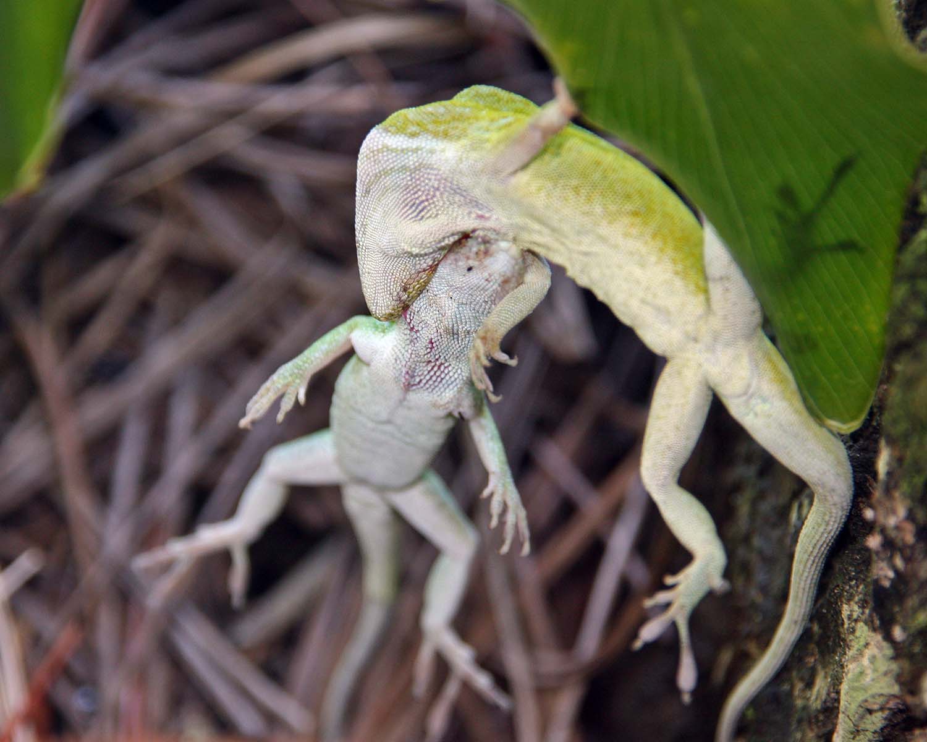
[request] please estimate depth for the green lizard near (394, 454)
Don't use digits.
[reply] Fourteen centimetres.
